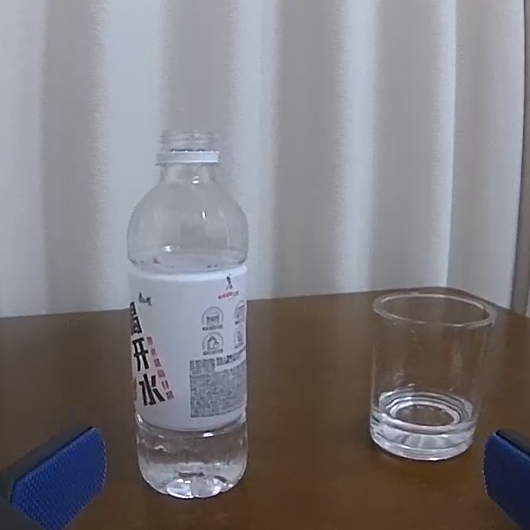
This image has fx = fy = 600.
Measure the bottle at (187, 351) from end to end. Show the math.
Physical size: about 17.9 cm
Endpoints: (187, 131), (187, 497)
Size in pixels = 497 - 131 = 366 px
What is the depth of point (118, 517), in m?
0.272
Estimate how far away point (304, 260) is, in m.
0.718
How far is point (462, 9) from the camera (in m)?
0.715
